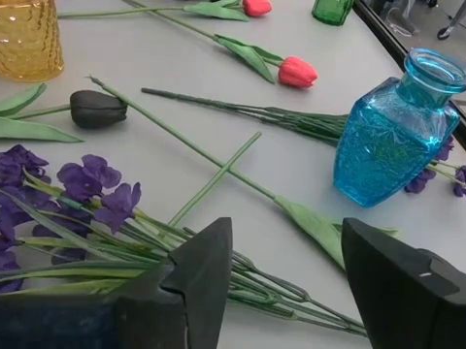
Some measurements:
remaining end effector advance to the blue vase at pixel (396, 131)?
Approximately 0.115 m.

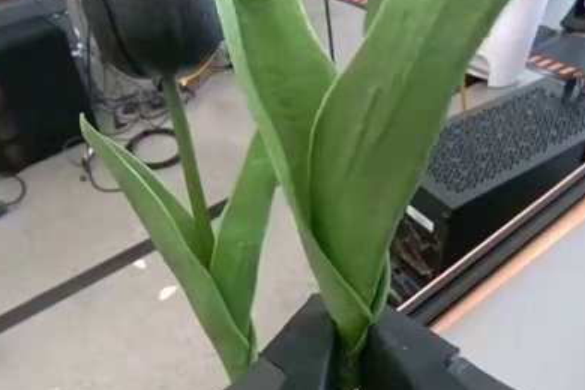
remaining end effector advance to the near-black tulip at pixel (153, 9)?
Approximately 0.044 m.

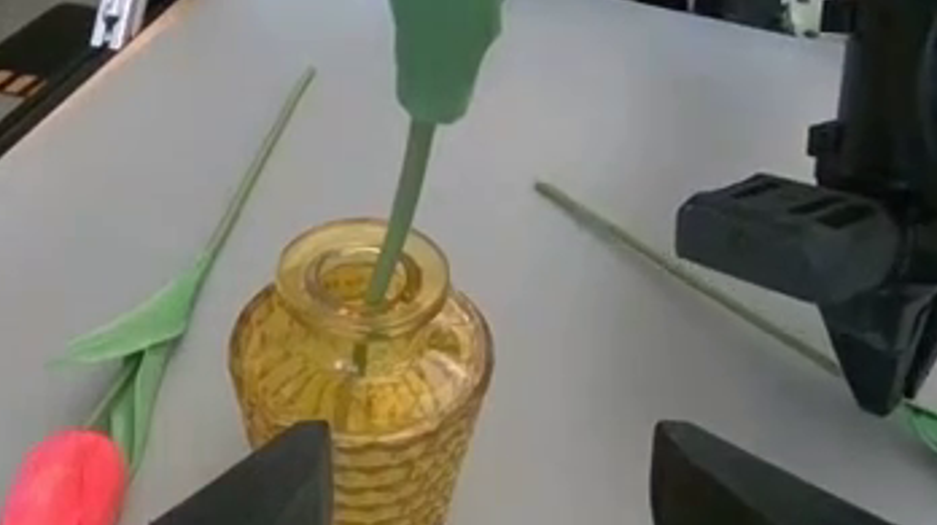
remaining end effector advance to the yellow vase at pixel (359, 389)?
Approximately 0.101 m.

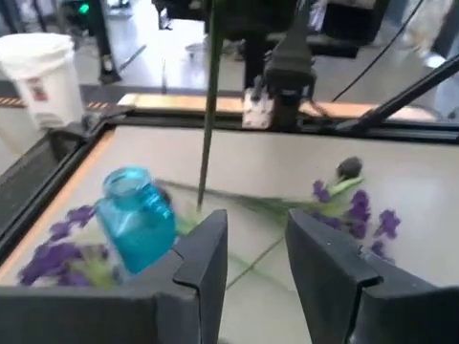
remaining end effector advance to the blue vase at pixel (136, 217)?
Approximately 0.175 m.

